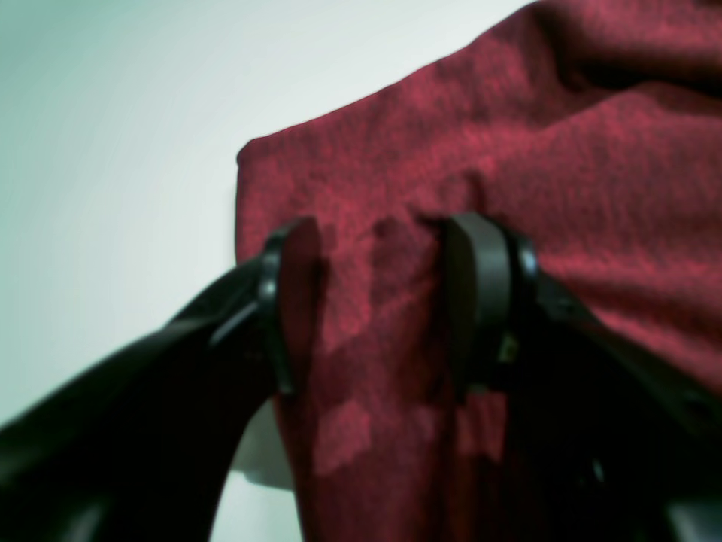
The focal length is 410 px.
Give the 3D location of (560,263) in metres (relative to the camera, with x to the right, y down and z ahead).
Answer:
(0.053, -0.002, 0.104)

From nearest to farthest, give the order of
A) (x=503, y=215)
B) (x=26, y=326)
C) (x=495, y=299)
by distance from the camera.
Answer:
(x=495, y=299) → (x=503, y=215) → (x=26, y=326)

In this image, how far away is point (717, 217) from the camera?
95 mm

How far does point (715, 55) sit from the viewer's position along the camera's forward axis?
0.338ft

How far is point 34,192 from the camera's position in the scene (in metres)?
0.168

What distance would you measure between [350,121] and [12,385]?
152 millimetres

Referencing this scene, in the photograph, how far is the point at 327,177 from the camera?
0.130 meters

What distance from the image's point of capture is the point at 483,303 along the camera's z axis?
7.8cm

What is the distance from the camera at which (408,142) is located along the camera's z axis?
130 mm

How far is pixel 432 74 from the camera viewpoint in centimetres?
13.4

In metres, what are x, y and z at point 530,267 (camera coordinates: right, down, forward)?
(0.034, -0.001, 0.080)

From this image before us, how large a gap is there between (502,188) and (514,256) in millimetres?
35

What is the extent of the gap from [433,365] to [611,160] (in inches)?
2.90

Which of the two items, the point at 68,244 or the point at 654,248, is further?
the point at 68,244

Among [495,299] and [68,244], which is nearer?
[495,299]

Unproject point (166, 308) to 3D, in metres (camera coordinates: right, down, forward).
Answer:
(-0.065, 0.013, 0.144)

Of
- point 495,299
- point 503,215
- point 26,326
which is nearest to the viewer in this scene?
point 495,299

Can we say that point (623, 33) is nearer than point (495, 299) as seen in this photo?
No

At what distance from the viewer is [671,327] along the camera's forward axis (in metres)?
0.094

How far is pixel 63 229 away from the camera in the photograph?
161 millimetres

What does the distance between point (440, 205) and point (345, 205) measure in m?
0.030

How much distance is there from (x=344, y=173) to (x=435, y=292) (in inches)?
1.89
